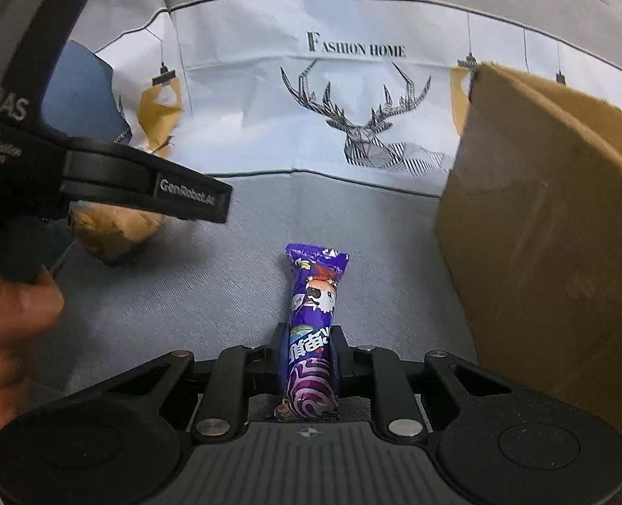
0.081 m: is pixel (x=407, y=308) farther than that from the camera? Yep
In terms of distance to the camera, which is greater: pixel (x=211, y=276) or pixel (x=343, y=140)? Pixel (x=343, y=140)
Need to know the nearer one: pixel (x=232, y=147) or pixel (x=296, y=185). Pixel (x=296, y=185)
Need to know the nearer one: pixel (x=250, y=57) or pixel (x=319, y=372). Pixel (x=319, y=372)
